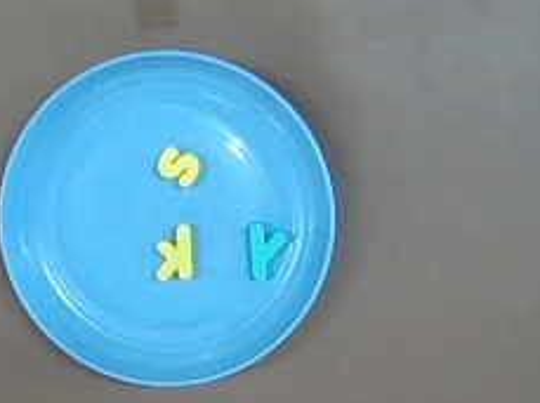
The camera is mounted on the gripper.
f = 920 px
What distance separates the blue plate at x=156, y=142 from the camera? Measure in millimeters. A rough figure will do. Roughly 552 millimetres.
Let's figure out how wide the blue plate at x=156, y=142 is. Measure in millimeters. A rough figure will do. Close to 196 millimetres.
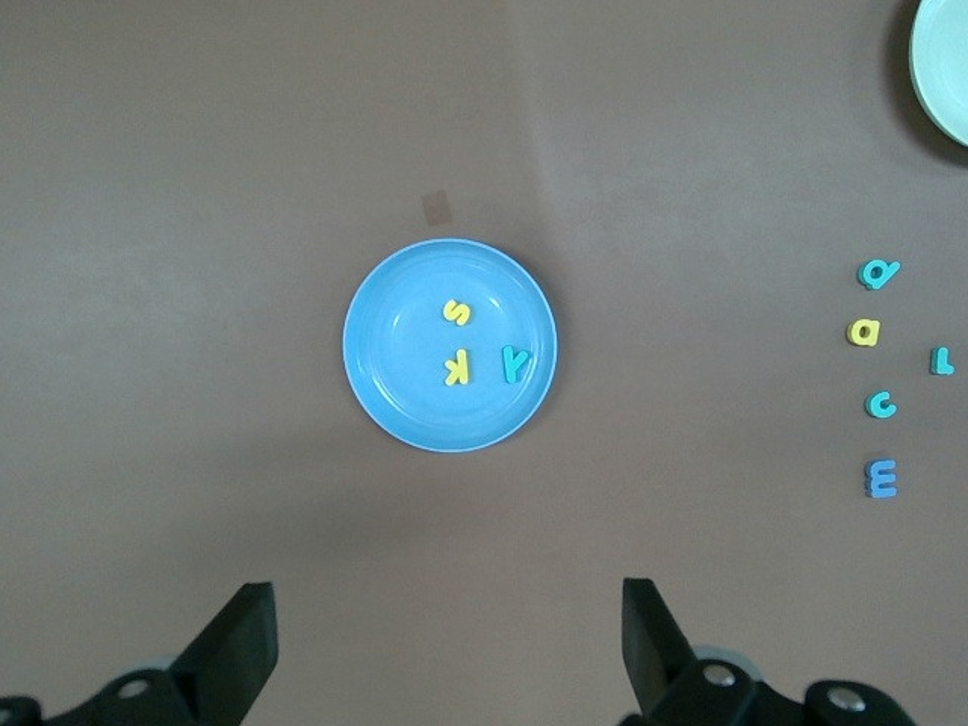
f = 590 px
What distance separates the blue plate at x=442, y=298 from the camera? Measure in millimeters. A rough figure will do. Roughly 554 millimetres.
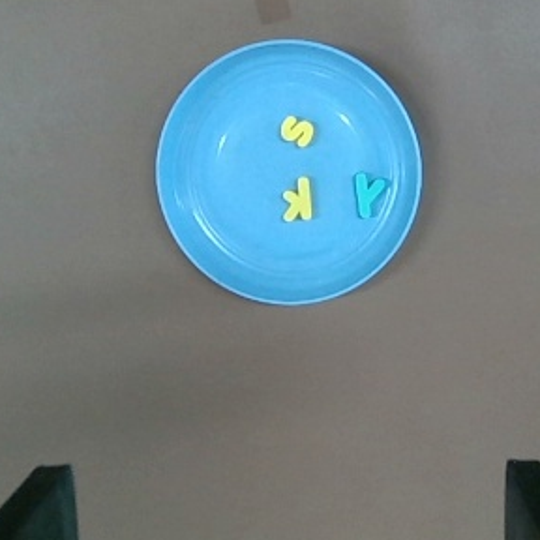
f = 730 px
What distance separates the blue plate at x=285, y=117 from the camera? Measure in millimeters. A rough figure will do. Roughly 555 millimetres.
